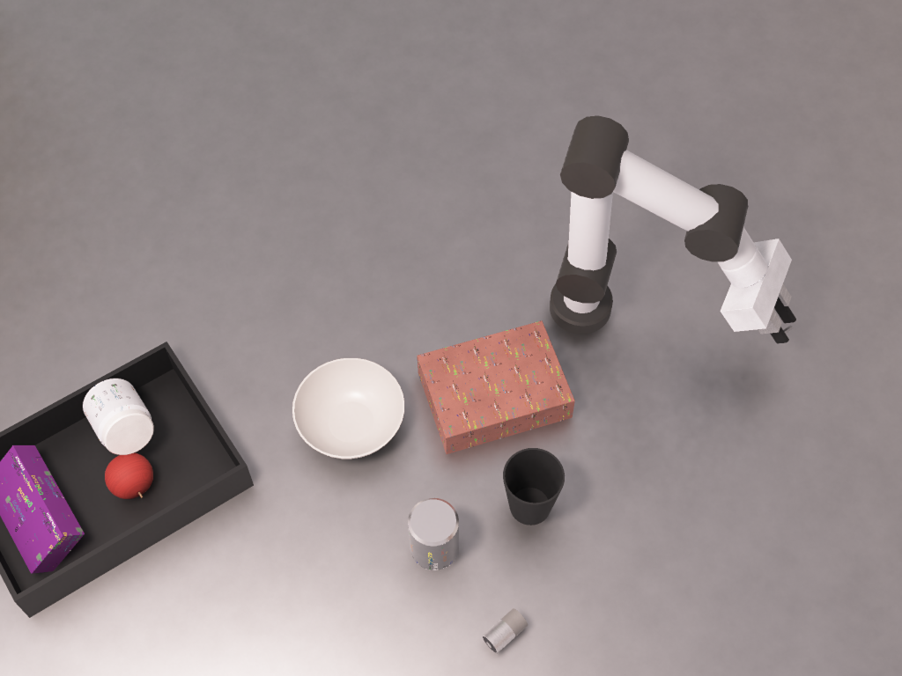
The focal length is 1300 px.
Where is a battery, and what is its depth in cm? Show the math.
Position in the image: (505, 630)
Edge pixels: (488, 646), (522, 615)
Size in pixels = √((522 - 488)² + (646 - 615)²) = 46 px
Real size ≈ 6.6 cm
Distance = focal length · real size / size in pixels = 1300 · 6.6 / 46 = 186.5 cm
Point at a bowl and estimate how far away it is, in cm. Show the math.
Position in the image: (348, 407)
Edge pixels: (292, 408), (403, 408)
Size in pixels = 403 - 292 = 111 px
Real size ≈ 17.4 cm
Distance = focal length · real size / size in pixels = 1300 · 17.4 / 111 = 203.8 cm
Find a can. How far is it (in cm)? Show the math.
Position in the image: (433, 533)
Edge pixels: (409, 534), (458, 534)
Size in pixels = 458 - 409 = 49 px
Real size ≈ 7.1 cm
Distance = focal length · real size / size in pixels = 1300 · 7.1 / 49 = 188.4 cm
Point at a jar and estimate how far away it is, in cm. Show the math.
Position in the image: (118, 416)
Edge pixels: (100, 383), (137, 450)
Size in pixels = √((137 - 100)² + (450 - 383)²) = 77 px
Real size ≈ 11.7 cm
Distance = focal length · real size / size in pixels = 1300 · 11.7 / 77 = 197.5 cm
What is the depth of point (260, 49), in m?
2.468
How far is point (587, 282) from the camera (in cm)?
202.6
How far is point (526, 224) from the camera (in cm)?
226.3
